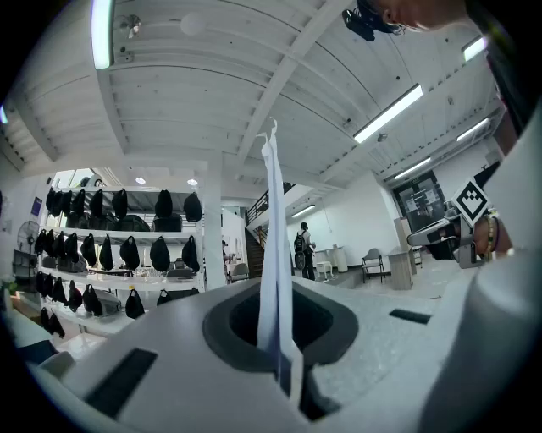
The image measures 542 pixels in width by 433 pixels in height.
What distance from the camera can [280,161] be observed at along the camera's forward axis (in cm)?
236.3

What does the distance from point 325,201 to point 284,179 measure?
86.77 inches

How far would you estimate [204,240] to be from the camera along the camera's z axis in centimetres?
138.5

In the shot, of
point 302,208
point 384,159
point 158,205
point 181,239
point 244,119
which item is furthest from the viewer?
point 302,208

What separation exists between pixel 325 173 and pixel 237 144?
6.739 feet

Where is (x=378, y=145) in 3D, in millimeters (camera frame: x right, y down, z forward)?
(2207, -1445, 2029)

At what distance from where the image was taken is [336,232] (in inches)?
145.25

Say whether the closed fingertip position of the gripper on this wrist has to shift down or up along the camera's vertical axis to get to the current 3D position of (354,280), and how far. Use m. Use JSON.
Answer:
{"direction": "down", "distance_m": 1.496}

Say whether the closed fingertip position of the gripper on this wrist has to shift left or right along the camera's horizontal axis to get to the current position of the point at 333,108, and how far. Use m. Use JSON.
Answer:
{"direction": "right", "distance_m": 0.811}

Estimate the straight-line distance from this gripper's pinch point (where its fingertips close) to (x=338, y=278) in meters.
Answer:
3.302

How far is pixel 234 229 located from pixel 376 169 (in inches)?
183.82

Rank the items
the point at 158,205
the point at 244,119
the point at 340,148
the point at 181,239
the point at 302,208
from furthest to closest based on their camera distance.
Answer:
the point at 302,208, the point at 340,148, the point at 244,119, the point at 181,239, the point at 158,205

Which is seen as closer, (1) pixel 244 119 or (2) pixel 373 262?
(1) pixel 244 119

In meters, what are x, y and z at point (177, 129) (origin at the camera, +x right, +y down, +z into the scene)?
(-1.276, -1.140, 1.285)

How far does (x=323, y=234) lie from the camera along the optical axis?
159.90 inches

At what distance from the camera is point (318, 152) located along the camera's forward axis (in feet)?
7.268

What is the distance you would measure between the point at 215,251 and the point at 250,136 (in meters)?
1.556

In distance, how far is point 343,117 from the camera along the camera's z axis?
4.836 feet

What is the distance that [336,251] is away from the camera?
328.9 centimetres

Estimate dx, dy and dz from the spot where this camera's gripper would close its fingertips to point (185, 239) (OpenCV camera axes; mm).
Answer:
(-746, 162, 844)

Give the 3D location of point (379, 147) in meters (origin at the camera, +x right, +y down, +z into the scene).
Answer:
(2.303, -1.448, 2.079)

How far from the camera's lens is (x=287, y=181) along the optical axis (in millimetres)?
2623

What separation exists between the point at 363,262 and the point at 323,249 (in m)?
1.182

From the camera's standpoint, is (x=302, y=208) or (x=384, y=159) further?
(x=302, y=208)

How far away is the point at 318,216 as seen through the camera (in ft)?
14.090

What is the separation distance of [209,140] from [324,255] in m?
3.989

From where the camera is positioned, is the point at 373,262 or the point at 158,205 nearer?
the point at 158,205
